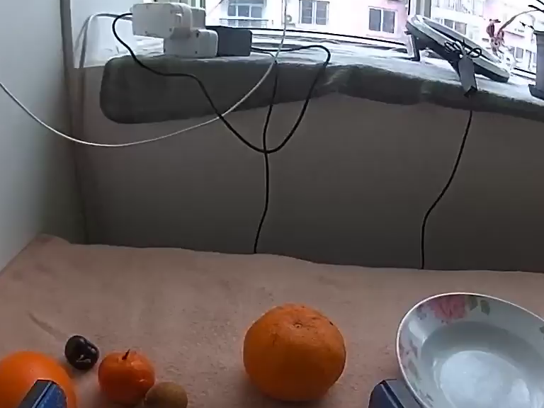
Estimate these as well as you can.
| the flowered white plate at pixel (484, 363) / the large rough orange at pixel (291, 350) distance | 18.3 cm |
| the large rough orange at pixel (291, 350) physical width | 7.1 cm |
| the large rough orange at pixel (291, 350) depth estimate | 27.7 cm |
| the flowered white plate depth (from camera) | 31.4 cm |
